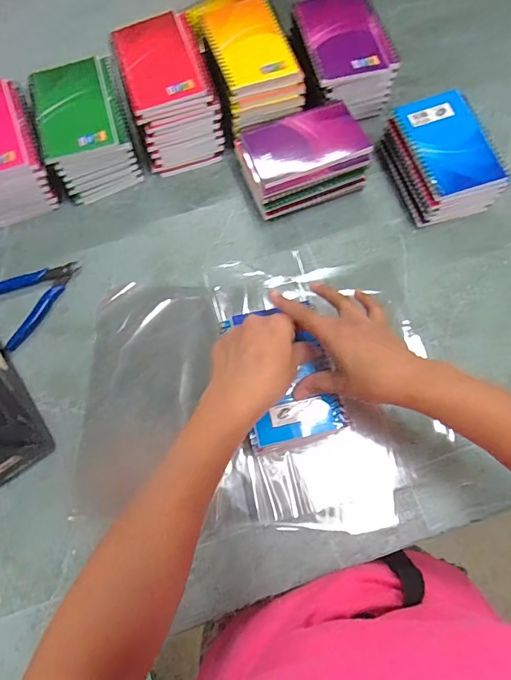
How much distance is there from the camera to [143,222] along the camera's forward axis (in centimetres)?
53.4

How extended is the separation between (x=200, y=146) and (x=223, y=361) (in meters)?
0.333

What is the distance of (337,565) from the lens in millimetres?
409

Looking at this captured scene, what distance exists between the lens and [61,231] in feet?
1.753

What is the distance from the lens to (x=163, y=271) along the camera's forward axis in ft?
1.675

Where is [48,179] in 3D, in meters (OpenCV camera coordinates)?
(-0.240, -0.186, 0.496)

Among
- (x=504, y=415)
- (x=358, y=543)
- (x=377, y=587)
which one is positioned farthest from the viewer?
(x=358, y=543)

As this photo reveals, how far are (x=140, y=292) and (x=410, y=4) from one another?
60.2cm

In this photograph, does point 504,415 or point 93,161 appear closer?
point 504,415

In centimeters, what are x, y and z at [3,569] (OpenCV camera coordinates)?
(-24.7, 22.5, 41.9)

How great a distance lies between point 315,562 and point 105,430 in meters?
0.252

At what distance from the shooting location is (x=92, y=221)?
1.753ft

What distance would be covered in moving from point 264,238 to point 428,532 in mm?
365

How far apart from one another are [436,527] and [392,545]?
47 mm

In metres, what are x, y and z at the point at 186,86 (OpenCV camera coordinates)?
(-0.078, -0.286, 0.482)

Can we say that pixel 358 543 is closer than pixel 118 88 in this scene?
Yes

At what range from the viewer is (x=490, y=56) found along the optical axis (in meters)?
0.590

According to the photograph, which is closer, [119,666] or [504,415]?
[119,666]

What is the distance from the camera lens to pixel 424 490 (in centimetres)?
43.1

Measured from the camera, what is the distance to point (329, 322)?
359mm

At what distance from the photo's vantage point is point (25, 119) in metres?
0.498

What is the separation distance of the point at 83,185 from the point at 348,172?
12.69 inches

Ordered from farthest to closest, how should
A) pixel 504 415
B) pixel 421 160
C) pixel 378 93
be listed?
1. pixel 378 93
2. pixel 421 160
3. pixel 504 415
